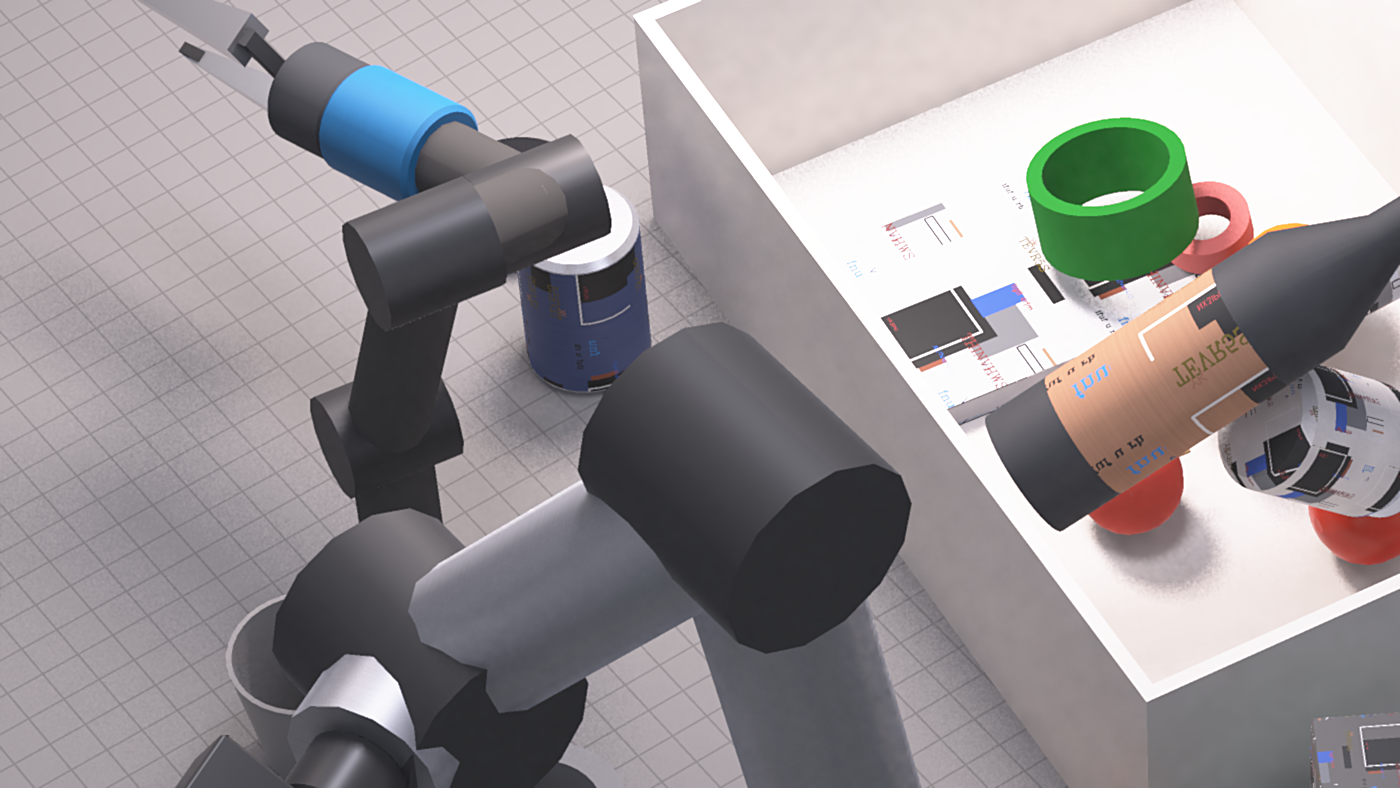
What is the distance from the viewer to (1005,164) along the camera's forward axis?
397.8 centimetres

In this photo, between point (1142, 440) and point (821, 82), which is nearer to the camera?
point (1142, 440)

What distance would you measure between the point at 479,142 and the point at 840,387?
260 mm

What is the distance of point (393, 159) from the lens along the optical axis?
3.675 metres

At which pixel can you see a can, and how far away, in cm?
(588, 307), 381.9 cm

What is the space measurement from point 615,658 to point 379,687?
0.384ft

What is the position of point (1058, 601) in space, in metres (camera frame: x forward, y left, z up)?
(3.544, -0.193, -0.112)

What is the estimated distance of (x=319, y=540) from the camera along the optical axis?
12.512ft

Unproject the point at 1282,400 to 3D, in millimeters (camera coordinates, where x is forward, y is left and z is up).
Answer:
(3607, -319, -4)

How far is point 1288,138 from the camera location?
397.8 cm

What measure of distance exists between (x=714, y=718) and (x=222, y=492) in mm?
342

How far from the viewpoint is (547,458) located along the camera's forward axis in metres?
3.845

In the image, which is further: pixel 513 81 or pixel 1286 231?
pixel 513 81

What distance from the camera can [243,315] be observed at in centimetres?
393.8

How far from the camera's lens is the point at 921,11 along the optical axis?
3.949 m

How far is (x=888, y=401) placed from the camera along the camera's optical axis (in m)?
3.684

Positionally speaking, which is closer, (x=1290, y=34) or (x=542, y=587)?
(x=542, y=587)

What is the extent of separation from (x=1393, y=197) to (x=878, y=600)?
0.432 metres
